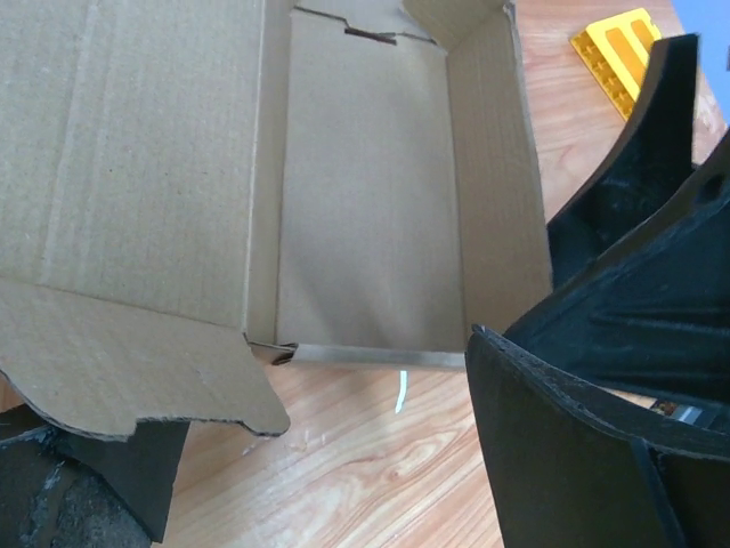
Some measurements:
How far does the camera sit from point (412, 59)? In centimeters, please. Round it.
About 28 centimeters.

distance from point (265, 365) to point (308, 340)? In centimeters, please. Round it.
About 2 centimeters.

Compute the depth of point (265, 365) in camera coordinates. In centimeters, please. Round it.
About 20 centimeters.

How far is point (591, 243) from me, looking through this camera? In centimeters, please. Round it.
About 21 centimeters.

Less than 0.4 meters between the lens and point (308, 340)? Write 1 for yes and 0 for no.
1

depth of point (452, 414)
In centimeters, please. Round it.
About 25 centimeters.

